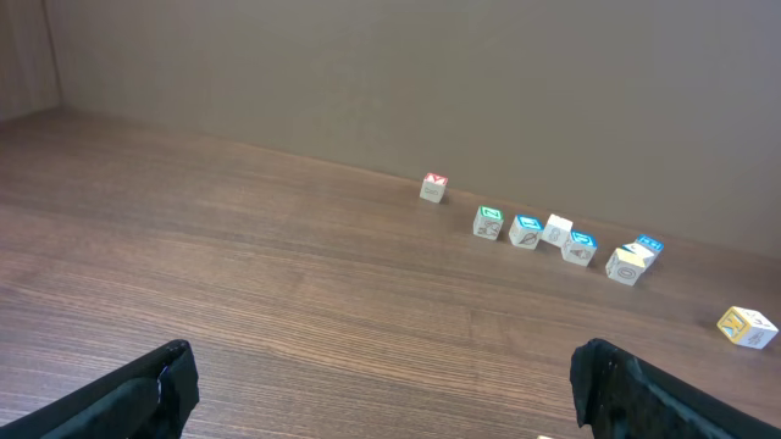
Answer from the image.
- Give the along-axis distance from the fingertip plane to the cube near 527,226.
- 14.8in.
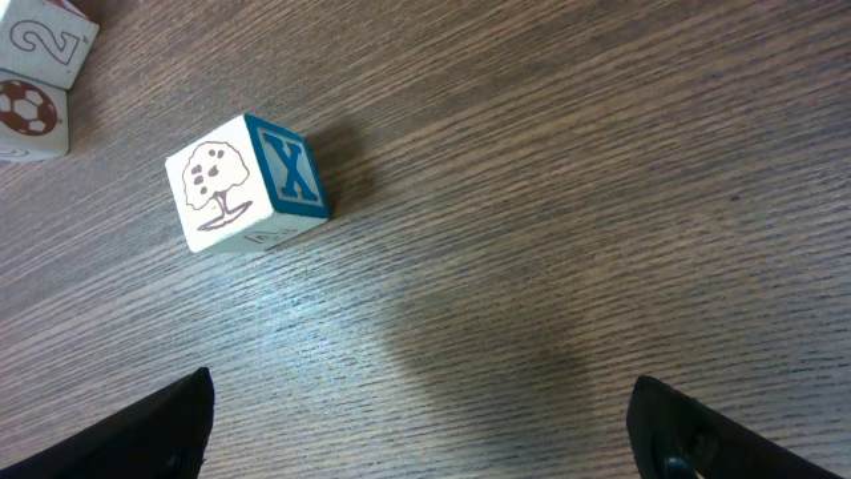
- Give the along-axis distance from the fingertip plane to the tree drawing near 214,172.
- 1.7in.
